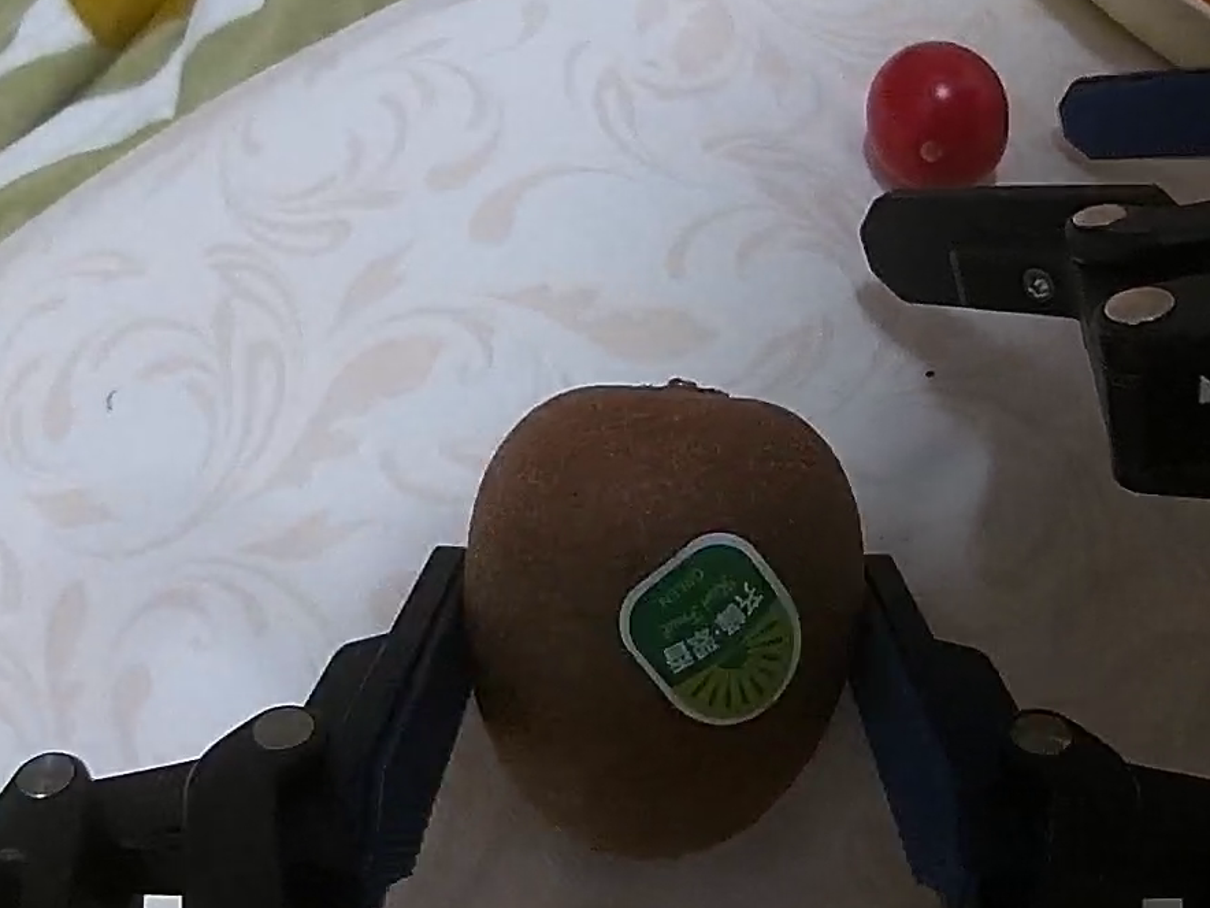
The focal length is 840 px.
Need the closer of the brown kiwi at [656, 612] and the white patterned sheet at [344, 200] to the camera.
the brown kiwi
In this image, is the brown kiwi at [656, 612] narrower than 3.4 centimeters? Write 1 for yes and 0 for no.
0
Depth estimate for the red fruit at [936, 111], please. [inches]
5.8 inches
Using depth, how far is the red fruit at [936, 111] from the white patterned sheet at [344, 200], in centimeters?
11.7 centimeters
